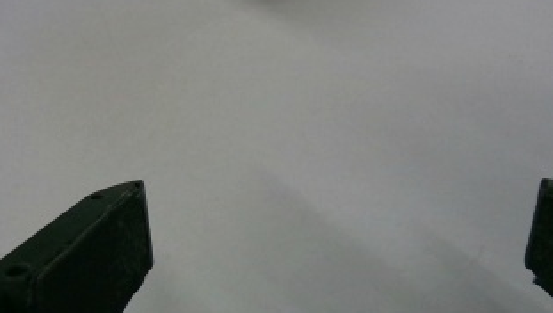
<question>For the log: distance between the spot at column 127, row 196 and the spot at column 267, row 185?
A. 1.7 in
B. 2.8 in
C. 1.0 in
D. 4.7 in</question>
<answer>B</answer>
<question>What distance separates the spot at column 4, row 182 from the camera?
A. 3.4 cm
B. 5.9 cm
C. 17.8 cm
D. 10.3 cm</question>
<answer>C</answer>
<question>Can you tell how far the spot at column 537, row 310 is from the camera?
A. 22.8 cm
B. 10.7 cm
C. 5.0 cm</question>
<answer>B</answer>
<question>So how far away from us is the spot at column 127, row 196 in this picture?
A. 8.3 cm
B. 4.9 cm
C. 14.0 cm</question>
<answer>A</answer>
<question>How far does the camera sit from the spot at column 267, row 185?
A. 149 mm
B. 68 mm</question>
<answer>A</answer>
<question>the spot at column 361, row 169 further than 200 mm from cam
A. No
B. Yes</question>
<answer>A</answer>
